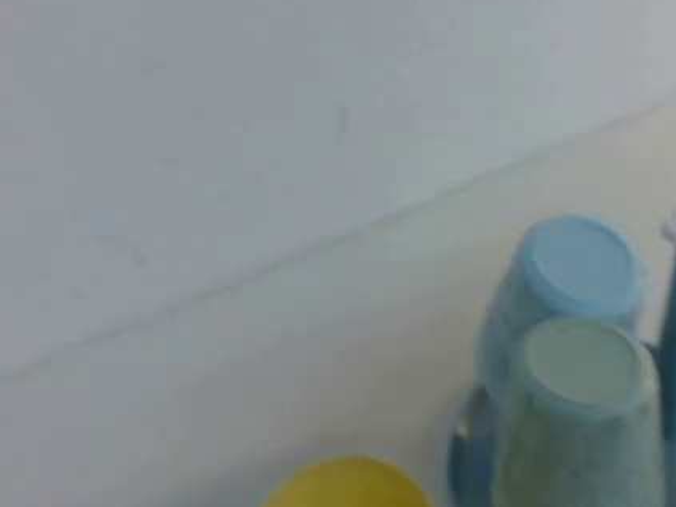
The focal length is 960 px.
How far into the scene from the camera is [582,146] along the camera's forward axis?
747mm

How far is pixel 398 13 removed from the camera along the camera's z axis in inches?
23.13

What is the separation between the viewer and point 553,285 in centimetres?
40.8

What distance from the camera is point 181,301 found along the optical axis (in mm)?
650

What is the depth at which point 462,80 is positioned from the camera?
0.644 m

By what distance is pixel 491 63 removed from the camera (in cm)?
64.6

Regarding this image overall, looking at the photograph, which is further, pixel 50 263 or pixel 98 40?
pixel 50 263

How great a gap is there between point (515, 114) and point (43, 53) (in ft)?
1.087

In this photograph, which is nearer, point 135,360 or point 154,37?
point 154,37

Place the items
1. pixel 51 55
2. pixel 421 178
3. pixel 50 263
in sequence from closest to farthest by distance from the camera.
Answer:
pixel 51 55
pixel 50 263
pixel 421 178

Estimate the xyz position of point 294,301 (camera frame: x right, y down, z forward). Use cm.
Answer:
(-2.9, 3.3, 65.8)

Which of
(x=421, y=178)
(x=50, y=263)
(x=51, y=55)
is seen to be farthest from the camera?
(x=421, y=178)

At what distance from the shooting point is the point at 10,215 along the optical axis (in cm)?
55.4

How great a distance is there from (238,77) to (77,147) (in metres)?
0.099

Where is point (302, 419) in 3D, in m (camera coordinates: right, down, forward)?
(-0.021, 0.099, 0.582)

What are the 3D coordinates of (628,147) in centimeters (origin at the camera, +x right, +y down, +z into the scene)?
(22.6, -8.2, 74.0)

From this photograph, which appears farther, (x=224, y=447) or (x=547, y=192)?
(x=547, y=192)

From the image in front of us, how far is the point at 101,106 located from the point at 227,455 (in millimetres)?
211

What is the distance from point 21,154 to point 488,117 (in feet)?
1.028

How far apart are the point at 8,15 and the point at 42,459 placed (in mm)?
258

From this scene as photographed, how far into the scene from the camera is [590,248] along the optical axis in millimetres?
422

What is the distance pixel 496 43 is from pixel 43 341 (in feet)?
1.142

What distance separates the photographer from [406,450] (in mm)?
557
